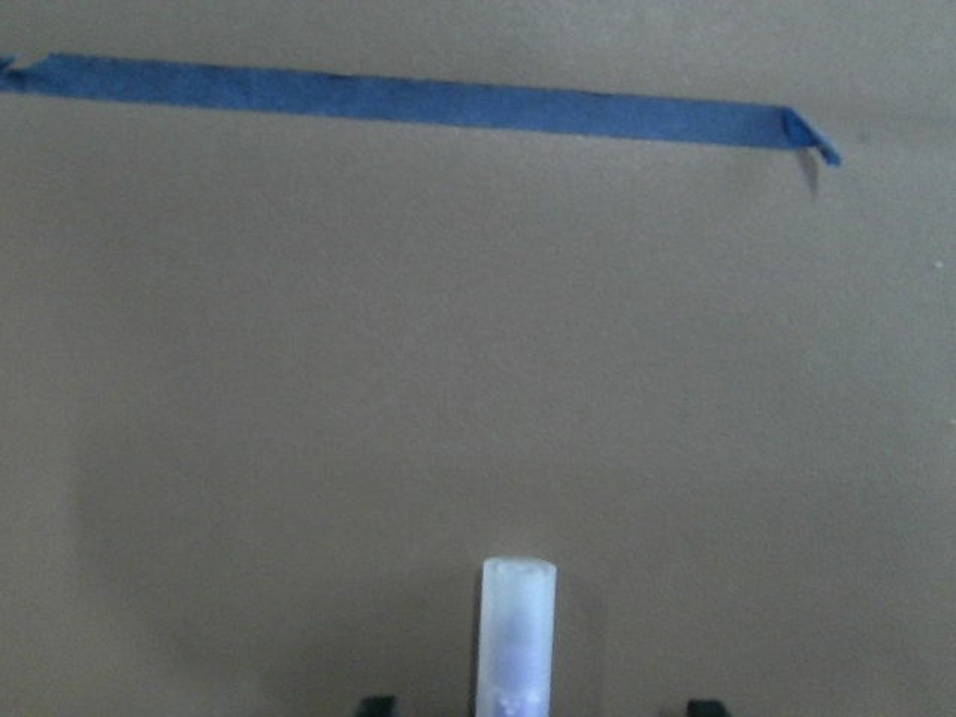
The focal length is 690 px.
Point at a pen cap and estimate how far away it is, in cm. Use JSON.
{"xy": [519, 635], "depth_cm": 14.6}
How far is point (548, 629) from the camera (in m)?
0.148
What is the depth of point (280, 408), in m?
0.156
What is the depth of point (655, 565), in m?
0.156
